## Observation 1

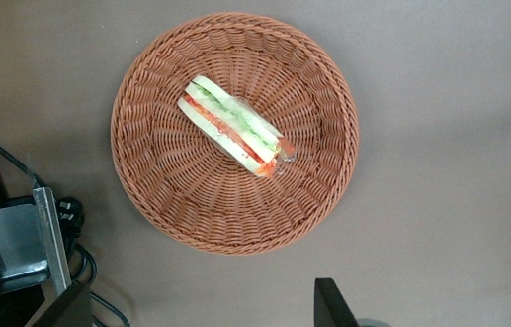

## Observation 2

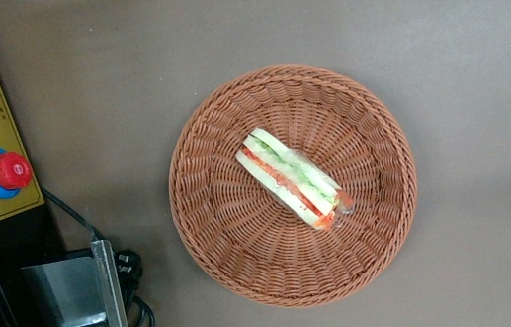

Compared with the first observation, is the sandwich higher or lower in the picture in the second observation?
lower
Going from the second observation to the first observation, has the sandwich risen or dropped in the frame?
risen
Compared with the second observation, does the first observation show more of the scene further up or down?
down
